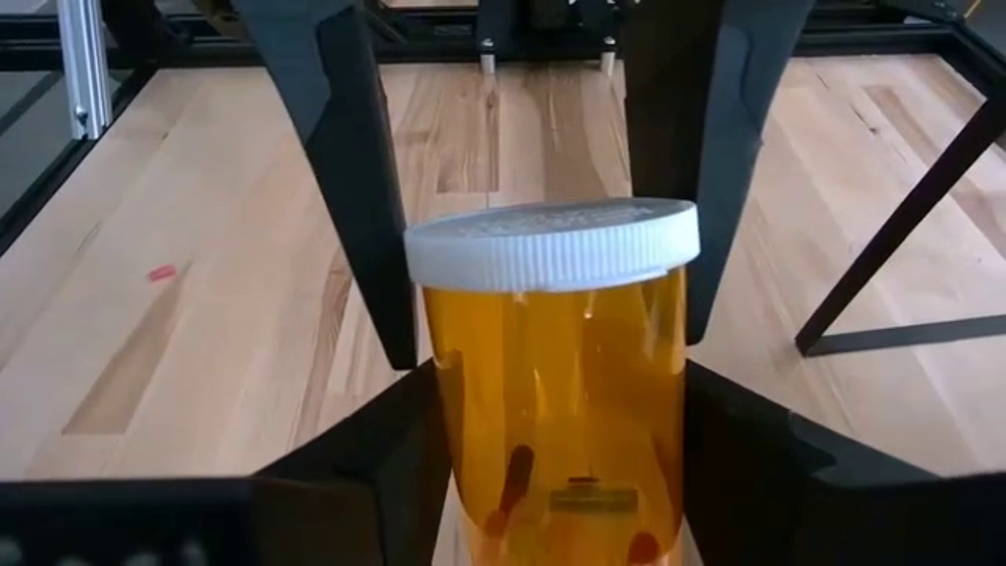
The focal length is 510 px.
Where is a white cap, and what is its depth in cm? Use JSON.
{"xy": [577, 246], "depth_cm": 6.8}
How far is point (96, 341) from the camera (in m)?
0.276
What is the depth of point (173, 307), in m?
0.290
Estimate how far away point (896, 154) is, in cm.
37.2
